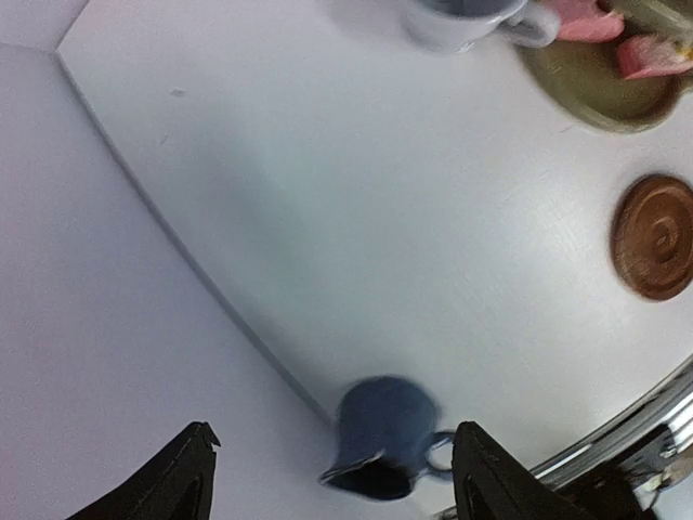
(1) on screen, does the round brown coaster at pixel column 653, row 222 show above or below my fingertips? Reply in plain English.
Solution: In the frame, the round brown coaster at pixel column 653, row 222 is above the fingertips.
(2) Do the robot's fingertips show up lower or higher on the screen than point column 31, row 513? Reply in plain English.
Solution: The robot's fingertips are higher in the photo.
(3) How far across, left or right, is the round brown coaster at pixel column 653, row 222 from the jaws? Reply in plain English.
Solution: Best guess: 10.5 inches to the right.
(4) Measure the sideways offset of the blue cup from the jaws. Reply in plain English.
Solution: From here, 1.7 inches to the right.
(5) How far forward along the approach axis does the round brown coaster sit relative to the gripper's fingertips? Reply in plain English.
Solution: Something like 6.2 inches.
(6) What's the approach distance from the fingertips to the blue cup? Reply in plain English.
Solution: Estimated 5.2 inches.
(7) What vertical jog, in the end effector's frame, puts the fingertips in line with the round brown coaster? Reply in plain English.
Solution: Looks like 0.5 inches up.
